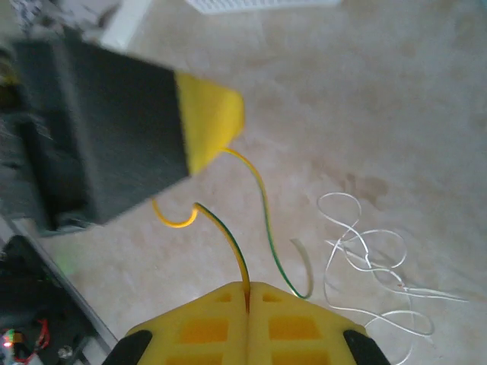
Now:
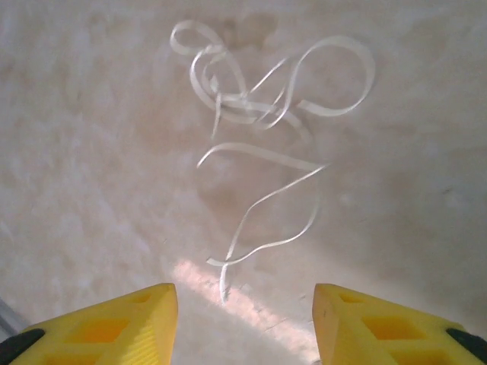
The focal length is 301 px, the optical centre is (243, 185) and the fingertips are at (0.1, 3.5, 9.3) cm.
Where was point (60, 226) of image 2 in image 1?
[181, 292]
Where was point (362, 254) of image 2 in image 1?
out of view
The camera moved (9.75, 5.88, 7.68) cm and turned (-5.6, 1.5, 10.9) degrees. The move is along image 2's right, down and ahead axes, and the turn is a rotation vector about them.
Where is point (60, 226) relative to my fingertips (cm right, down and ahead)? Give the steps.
Same point in image 1: (181, 292)
Lens distortion: small
Without the rotation = (181, 292) rotated by (5.6, -1.5, -10.9) degrees = (193, 271)
Shift in x = 193 − 60 = 133 px
Pixels from centre = 193 − 243 = -50 px
Depth = (focal length × move right − pixels from centre × move ahead) ÷ shift = (301 × 9.75 − (-50) × 7.68) ÷ 133 = (2934.75 − (-384)) ÷ 133 = 3318.75 ÷ 133 = 25.0 cm
Right of the camera ≈ -15.5 cm
Down from the camera ≈ 3.5 cm
Offset = (right, down, depth) − fingertips = (-15.5, 3.5, 25.0) − (0.1, 3.5, 9.3) = (-15.6, 0.0, 15.7) cm
Would closing now pinch that exact spot? no
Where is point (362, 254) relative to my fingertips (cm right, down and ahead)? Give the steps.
Same point in image 1: out of view, so can't triangulate
Estimated depth ≈ 16.2 cm
Right of the camera = (x − centre x) × depth ÷ focal length = (362 − 243) × 16.2 ÷ 301 = 6.4 cm
Down from the camera = (y − centre y) × depth ÷ focal length = (254 − 185) × 16.2 ÷ 301 = 3.7 cm
Offset = (right, down, depth) − fingertips = (6.4, 3.7, 16.2) − (0.1, 3.5, 9.3) = (6.3, 0.2, 6.9) cm
Would closing now pinch that exact spot? no
